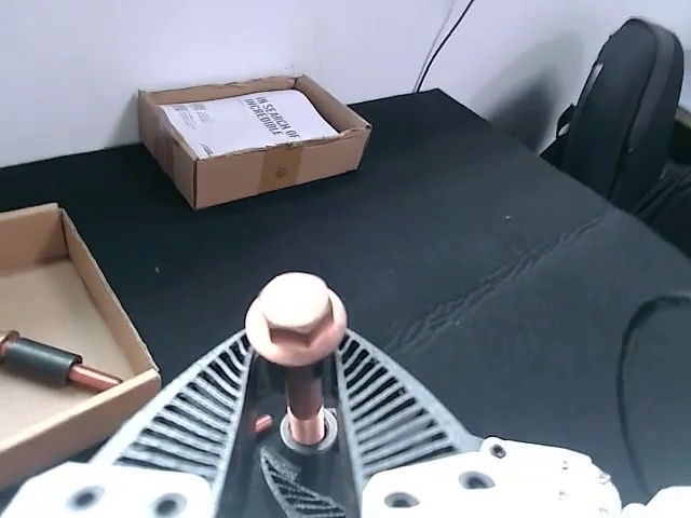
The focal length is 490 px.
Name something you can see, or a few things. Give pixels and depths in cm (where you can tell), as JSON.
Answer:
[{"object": "copper bolt", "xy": [298, 314], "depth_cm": 10.4}, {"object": "dark bag", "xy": [627, 109]}]

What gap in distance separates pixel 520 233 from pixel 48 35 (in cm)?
49.2

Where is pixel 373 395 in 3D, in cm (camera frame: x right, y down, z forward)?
(0.5, 2.7, 9.5)

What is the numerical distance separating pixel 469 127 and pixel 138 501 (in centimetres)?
65.8

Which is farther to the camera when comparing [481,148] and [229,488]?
[481,148]

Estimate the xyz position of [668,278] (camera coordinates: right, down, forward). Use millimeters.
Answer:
(354, 21, 536)

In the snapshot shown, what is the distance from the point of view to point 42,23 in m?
0.410

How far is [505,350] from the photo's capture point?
426 mm

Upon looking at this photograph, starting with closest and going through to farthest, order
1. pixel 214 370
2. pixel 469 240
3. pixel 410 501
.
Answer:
pixel 410 501
pixel 214 370
pixel 469 240

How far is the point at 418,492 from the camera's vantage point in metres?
0.072

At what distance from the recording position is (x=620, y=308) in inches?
19.34

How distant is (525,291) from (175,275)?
328mm

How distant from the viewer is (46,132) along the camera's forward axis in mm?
463

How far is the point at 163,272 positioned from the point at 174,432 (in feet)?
1.142

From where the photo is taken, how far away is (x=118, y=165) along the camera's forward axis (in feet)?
1.582

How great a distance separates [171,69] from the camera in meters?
0.502

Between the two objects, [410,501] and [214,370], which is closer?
[410,501]

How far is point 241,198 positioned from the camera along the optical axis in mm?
490
